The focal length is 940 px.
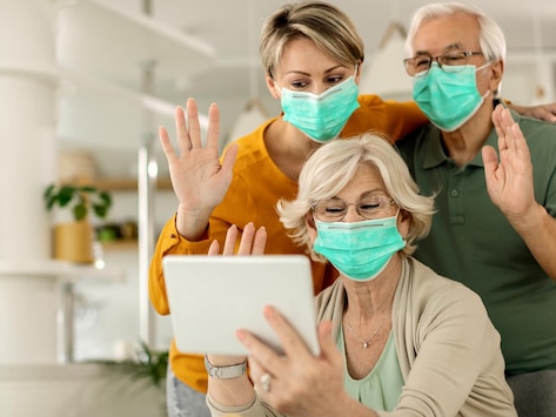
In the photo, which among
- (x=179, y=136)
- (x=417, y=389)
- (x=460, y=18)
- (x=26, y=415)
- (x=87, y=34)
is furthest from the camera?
(x=87, y=34)

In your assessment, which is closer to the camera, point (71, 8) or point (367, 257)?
point (367, 257)

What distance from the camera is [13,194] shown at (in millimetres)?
3211

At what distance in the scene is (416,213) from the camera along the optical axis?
1809 mm

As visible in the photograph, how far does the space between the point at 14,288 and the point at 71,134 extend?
1.37 meters

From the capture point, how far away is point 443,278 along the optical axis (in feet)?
5.82

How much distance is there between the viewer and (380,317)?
70.5 inches

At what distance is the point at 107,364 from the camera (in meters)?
3.34

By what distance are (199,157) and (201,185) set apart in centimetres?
5

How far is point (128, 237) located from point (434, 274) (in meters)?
5.15

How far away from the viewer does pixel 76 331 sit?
6.84 metres

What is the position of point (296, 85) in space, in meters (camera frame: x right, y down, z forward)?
(0.04, -0.26, 2.01)

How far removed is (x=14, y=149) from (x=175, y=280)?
2.17 meters

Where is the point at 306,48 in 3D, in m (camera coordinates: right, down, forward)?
(0.06, -0.34, 1.98)

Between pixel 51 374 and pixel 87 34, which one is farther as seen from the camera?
pixel 87 34

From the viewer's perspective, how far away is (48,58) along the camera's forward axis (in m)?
3.40

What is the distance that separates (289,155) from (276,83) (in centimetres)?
17

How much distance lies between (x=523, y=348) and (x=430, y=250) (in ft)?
0.96

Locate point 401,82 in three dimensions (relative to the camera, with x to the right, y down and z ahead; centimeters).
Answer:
(49, -50, 375)

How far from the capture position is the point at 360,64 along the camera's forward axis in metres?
2.07

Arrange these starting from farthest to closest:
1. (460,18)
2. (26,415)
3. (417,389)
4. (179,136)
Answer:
(26,415) > (460,18) > (179,136) > (417,389)

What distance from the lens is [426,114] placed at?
2165 millimetres

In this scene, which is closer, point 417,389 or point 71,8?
point 417,389
